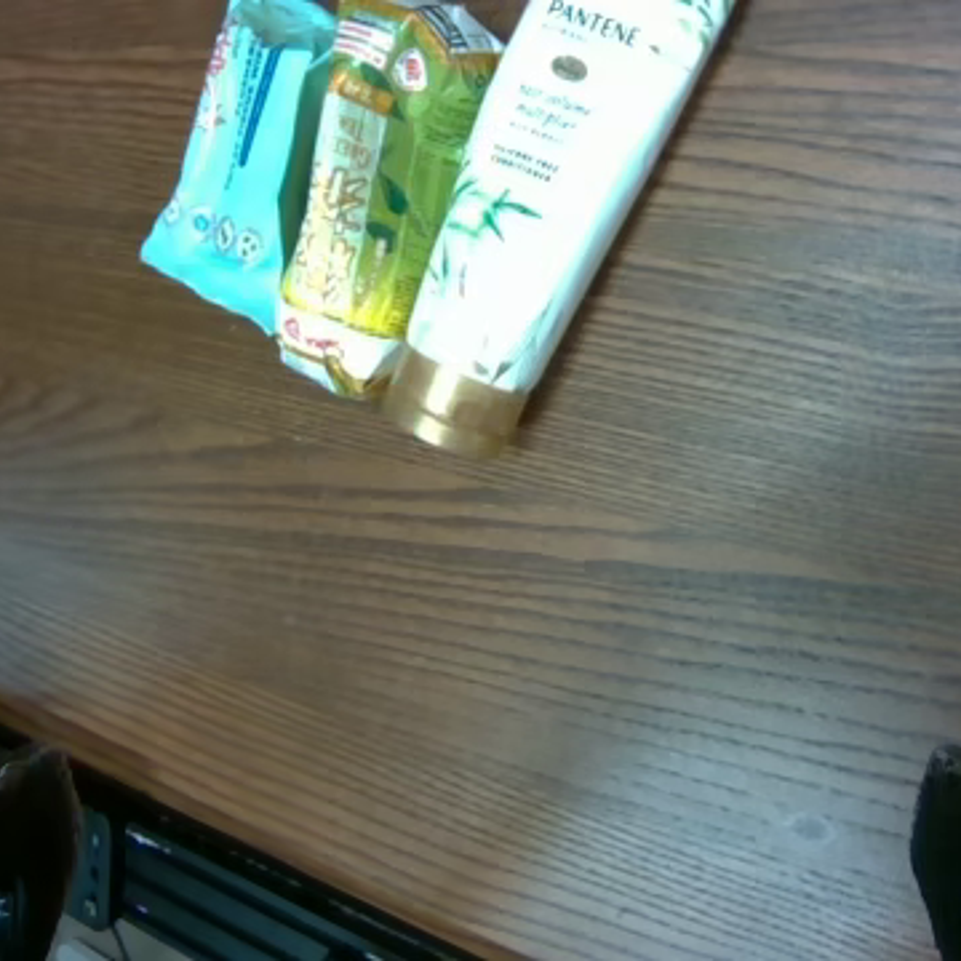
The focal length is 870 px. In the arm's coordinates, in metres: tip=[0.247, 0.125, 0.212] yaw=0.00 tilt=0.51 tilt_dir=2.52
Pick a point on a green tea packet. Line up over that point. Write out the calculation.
Green tea packet: pixel (412, 49)
Going straight down, the gripper lands at: (769, 496)
Gap right in the picture ≈ -0.117 m
Gap up in the picture ≈ 0.149 m
Picture right, in the arm's axes = (cos(yaw), sin(yaw)) = (cos(0.00), sin(0.00)) = (1.000, 0.000)
Picture up, in the arm's axes = (-sin(yaw), cos(yaw)) = (0.000, 1.000)
Move = gap right × picture right + gap up × picture up = -0.117 × (1.000, 0.000) + 0.149 × (0.000, 1.000) = (-0.117, 0.149) m
Goal = tip + move = (0.247, 0.125) + (-0.117, 0.149) = (0.130, 0.274) m
Distance to move = √((-0.117)² + 0.149²) = 0.189 m
Lined up already (within 0.02 m)? 0.189 ≥ 0.02, so no
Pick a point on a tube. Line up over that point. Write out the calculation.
Tube: pixel (601, 65)
Going straight down, the gripper lands at: (769, 496)
Gap right in the picture ≈ -0.053 m
Gap up in the picture ≈ 0.139 m
Picture right, in the arm's axes = (cos(yaw), sin(yaw)) = (cos(0.00), sin(0.00)) = (1.000, 0.000)
Picture up, in the arm's axes = (-sin(yaw), cos(yaw)) = (0.000, 1.000)
Move = gap right × picture right + gap up × picture up = -0.053 × (1.000, 0.000) + 0.139 × (0.000, 1.000) = (-0.053, 0.139) m
Goal = tip + move = (0.247, 0.125) + (-0.053, 0.139) = (0.194, 0.264) m
Distance to move = √((-0.053)² + 0.139²) = 0.149 m
Lined up already (within 0.02 m)? 0.149 ≥ 0.02, so no
